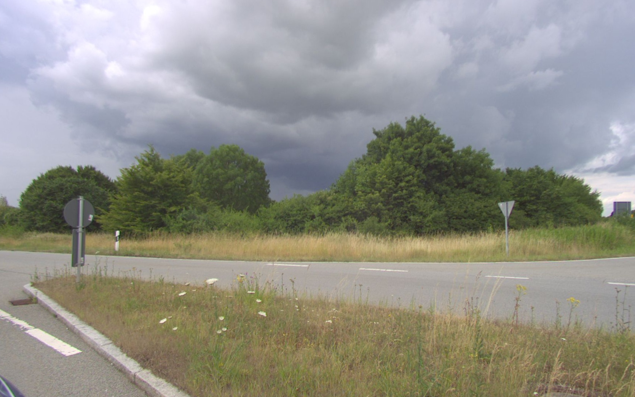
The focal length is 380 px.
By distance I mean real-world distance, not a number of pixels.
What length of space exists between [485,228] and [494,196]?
3.61 meters

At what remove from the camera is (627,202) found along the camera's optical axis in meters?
54.6

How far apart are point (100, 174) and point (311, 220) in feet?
116

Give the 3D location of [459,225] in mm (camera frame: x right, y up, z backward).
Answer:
(10125, -1882, -27089)

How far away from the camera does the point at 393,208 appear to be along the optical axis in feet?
89.8

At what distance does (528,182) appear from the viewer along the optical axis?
3400cm

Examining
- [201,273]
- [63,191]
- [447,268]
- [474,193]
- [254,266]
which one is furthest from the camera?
[63,191]

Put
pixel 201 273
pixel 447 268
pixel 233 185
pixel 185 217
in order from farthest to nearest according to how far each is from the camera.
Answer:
pixel 233 185, pixel 185 217, pixel 447 268, pixel 201 273

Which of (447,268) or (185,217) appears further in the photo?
(185,217)

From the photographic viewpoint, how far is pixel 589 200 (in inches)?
1376

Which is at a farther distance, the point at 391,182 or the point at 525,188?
the point at 525,188

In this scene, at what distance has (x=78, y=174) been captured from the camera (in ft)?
153

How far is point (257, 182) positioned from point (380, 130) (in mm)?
12112

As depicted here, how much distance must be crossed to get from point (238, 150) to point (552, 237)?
25.5m

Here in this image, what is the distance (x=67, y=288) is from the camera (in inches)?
273

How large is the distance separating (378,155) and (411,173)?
17.5 feet

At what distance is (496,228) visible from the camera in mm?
27247

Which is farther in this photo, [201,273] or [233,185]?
[233,185]

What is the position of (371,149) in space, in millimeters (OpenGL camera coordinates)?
(5002, 4464, -35399)

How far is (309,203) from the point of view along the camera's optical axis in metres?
27.7

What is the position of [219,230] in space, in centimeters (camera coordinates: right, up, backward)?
(-672, -218, -2602)

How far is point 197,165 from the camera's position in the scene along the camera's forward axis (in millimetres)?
34207

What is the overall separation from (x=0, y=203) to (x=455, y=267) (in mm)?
91839
